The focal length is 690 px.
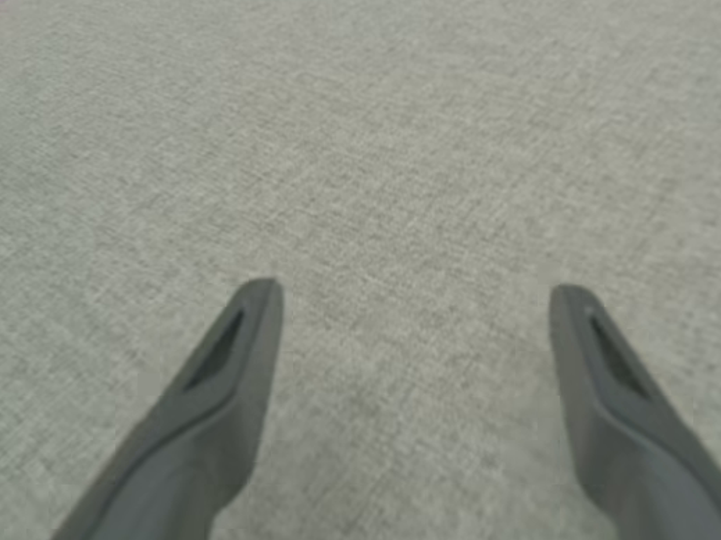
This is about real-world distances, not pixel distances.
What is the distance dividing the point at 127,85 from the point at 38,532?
15.6cm

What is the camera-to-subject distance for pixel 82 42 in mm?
267

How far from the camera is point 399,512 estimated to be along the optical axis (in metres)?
0.100

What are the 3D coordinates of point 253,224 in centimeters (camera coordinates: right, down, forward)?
(-2.4, -1.1, 15.8)

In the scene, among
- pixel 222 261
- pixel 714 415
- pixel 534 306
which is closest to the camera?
pixel 714 415

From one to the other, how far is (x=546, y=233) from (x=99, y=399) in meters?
0.092

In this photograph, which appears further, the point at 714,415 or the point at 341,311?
the point at 341,311

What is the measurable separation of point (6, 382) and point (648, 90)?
0.525ft

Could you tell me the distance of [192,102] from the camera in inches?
8.22

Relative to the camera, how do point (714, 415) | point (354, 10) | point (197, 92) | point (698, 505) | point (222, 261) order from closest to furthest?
point (698, 505) < point (714, 415) < point (222, 261) < point (197, 92) < point (354, 10)

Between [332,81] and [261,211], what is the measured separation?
2.37 inches

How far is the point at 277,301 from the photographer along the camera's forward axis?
0.346 ft

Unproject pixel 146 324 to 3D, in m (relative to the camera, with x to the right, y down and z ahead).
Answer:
(-0.043, 0.011, 0.142)

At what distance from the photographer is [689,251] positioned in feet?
0.409

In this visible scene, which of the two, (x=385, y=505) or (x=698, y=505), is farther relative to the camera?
(x=385, y=505)

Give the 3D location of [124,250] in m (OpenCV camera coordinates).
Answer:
(-0.054, -0.005, 0.161)

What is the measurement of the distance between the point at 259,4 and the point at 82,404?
7.09 inches

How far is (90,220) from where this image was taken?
0.568ft

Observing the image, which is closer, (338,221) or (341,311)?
(341,311)

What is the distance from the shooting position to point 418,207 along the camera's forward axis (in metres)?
0.150

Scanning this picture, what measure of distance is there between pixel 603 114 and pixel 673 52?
0.038 metres

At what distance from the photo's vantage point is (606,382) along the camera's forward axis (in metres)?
0.084

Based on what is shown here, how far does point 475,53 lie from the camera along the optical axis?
0.647ft
